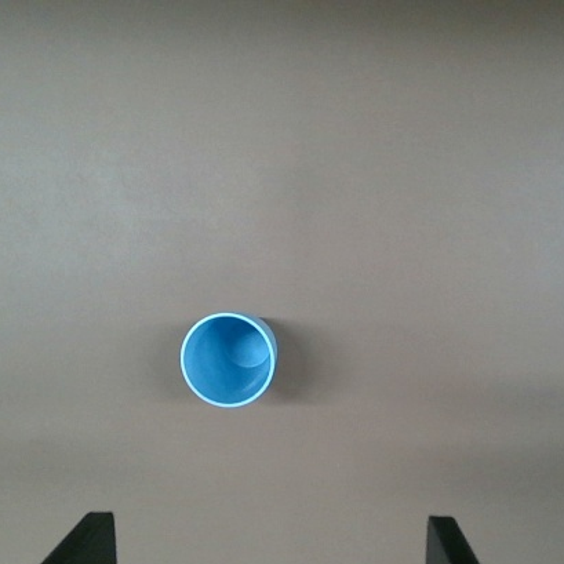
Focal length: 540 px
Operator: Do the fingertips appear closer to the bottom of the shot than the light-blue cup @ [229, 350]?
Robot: yes
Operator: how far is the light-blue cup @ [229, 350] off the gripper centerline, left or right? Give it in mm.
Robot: left 68 millimetres
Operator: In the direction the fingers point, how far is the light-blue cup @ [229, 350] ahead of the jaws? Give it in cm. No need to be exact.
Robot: 38 centimetres
